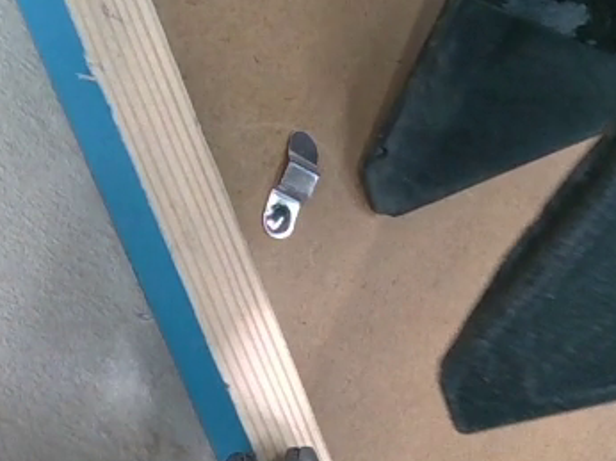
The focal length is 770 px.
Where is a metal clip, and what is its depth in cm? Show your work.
Position in the image: (289, 196)
Edge pixels: (275, 238), (311, 137)
Apparent size = √((311 - 275)² + (238 - 137)²) = 107 px
Physical size ≈ 2.2 cm
Depth = focal length × physical size / apparent size = 770 × 2.2 / 107 = 15.8 cm
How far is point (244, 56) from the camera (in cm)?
14.8
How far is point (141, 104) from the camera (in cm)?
12.9
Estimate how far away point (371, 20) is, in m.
0.16
